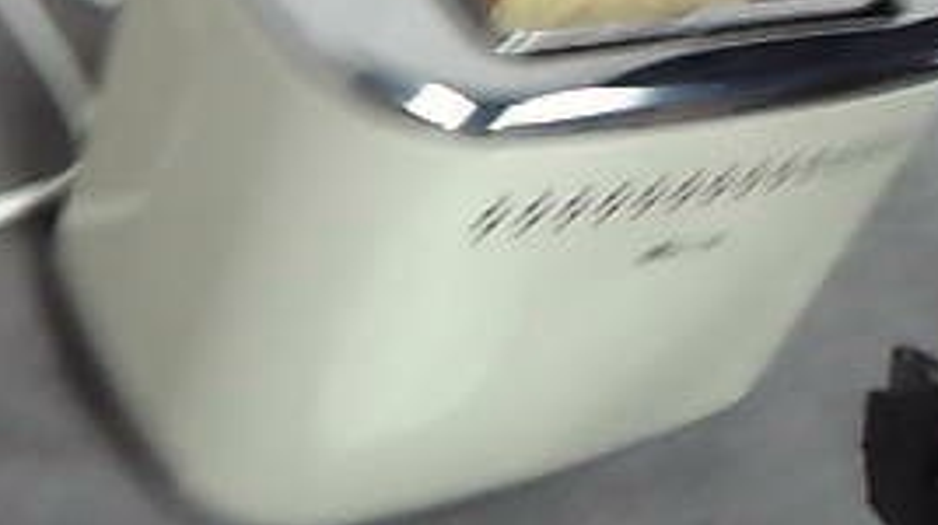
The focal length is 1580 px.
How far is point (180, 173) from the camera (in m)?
0.442
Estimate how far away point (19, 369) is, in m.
0.508
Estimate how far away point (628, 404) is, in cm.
51.2
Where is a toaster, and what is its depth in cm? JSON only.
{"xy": [456, 222], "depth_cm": 40.1}
